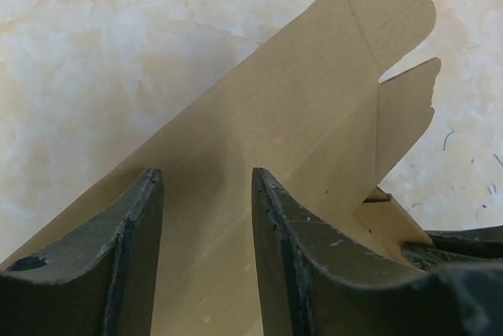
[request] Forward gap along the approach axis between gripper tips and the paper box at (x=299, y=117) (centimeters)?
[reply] approx. 3.4 cm
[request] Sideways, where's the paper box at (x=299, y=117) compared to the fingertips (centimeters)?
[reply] 3.7 cm right
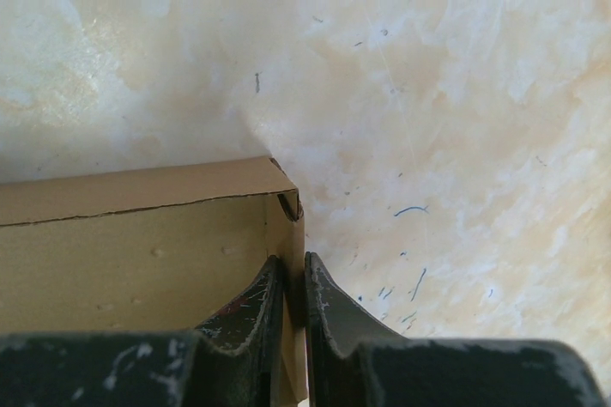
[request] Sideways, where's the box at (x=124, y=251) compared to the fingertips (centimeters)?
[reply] 7.0 cm left
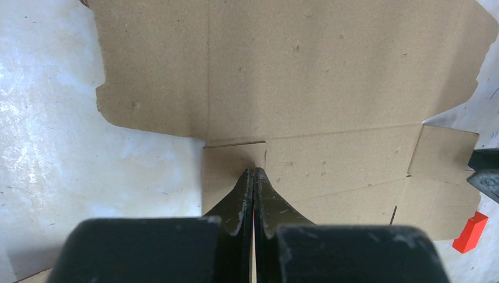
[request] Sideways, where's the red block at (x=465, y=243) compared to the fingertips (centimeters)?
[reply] 25.8 cm right
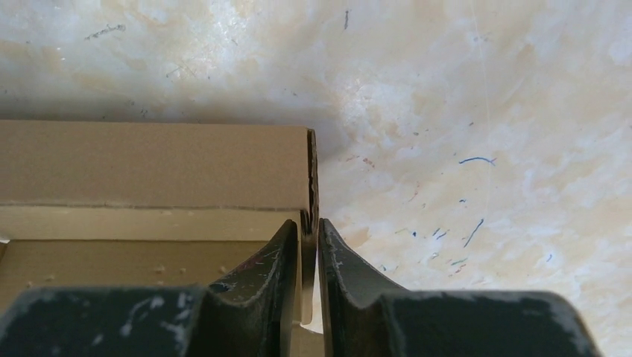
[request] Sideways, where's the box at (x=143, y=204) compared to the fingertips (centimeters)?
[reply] 5.8 cm left
